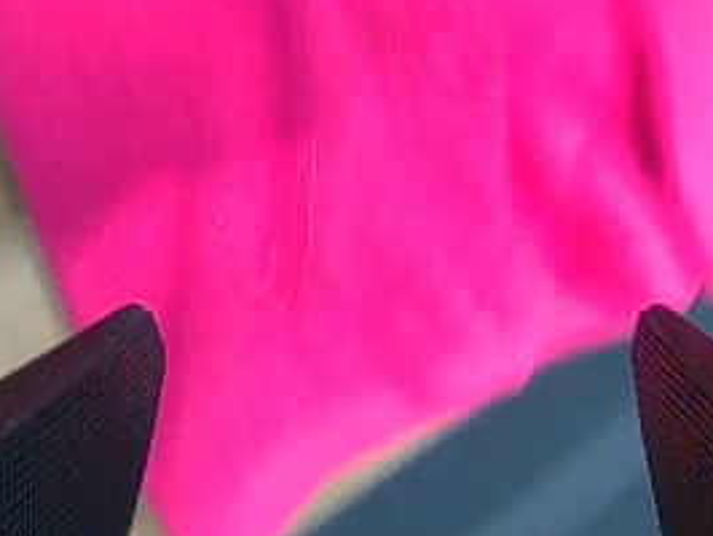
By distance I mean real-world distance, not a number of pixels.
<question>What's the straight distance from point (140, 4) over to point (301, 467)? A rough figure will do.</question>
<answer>Roughly 4 in.</answer>
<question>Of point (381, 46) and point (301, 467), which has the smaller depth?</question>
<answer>Point (381, 46).</answer>
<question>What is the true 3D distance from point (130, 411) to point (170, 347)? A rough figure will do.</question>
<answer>Roughly 3 in.</answer>
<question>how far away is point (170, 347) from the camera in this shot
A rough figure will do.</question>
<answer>Roughly 8 in.</answer>
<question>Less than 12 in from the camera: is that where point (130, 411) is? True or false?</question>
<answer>True.</answer>
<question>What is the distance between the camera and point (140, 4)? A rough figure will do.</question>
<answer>Roughly 7 in.</answer>
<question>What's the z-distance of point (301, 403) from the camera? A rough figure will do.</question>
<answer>Roughly 9 in.</answer>
